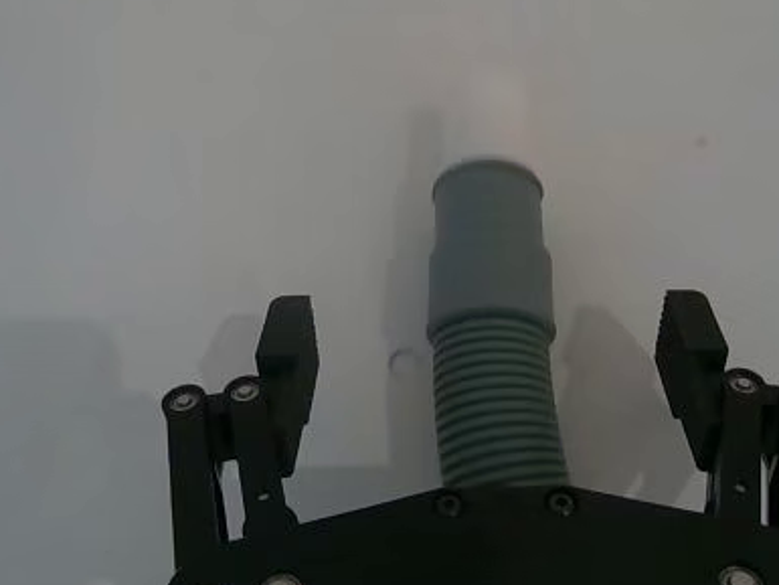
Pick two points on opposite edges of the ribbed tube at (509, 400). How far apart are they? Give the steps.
Real size ≈ 2.2 cm
Endpoints: (435, 404), (554, 398)
Apparent size = √((554 − 435)² + (404 − 398)²) = 119 px
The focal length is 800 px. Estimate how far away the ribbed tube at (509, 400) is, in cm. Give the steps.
Distance from the camera = focal length × real size / apparent size = 800 × 2.2 / 119 = 14.8 cm
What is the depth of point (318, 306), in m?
0.178
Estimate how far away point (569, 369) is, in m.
0.164
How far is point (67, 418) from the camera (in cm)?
17.1
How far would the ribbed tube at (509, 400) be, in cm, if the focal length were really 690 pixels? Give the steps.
Distance from the camera = focal length × real size / apparent size = 690 × 2.2 / 119 = 12.8 cm
